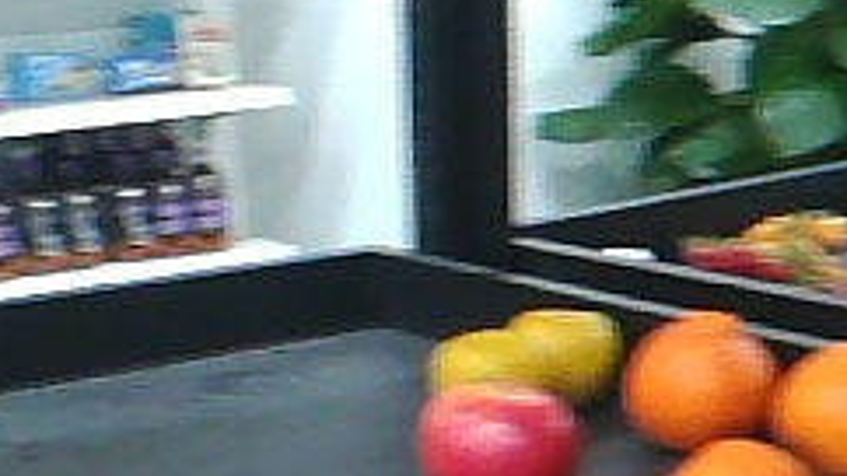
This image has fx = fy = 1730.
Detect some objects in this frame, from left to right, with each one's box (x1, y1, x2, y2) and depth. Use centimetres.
yellow fruit: [427, 329, 550, 392], 122.7 cm
yellow fruit: [508, 308, 623, 406], 126.7 cm
orange fruit: [623, 312, 777, 452], 115.2 cm

